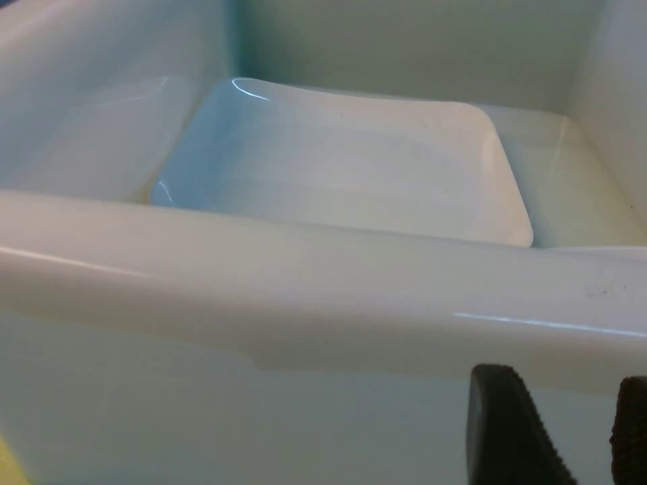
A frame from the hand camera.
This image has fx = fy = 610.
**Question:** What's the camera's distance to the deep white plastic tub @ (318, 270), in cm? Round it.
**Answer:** 13 cm.

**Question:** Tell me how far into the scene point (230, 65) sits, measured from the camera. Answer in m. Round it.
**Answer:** 0.54 m.

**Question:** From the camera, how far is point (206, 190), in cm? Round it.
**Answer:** 40 cm.

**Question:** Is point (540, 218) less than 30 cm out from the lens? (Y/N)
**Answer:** N.

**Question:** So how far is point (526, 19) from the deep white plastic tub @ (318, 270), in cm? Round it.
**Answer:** 46 cm.

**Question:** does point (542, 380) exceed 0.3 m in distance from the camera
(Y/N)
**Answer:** N.

